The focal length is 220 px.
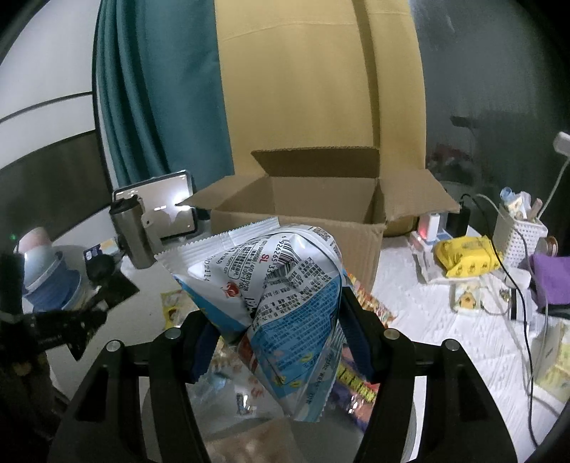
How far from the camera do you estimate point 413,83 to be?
0.903 feet

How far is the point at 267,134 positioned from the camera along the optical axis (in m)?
0.47

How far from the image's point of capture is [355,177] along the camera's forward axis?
0.46 metres

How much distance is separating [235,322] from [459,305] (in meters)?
0.34

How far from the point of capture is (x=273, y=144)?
0.48 metres

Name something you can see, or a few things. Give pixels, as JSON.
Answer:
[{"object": "grey round mat", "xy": [410, 436]}, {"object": "box", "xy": [303, 221]}]

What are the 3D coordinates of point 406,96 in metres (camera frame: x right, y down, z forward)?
(0.229, -0.252, 0.300)

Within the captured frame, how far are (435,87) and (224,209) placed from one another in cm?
68.4

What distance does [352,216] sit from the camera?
505 mm

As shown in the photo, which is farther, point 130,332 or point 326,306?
point 130,332

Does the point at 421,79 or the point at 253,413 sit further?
the point at 421,79

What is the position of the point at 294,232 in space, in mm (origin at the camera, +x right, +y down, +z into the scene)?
(5, 0, 100)

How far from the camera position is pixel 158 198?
0.52 meters

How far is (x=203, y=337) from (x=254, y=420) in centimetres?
18.0

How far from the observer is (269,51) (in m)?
0.34

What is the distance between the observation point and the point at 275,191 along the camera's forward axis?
1.797 ft

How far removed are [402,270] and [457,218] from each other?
0.18 m

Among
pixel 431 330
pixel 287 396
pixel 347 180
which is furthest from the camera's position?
pixel 347 180
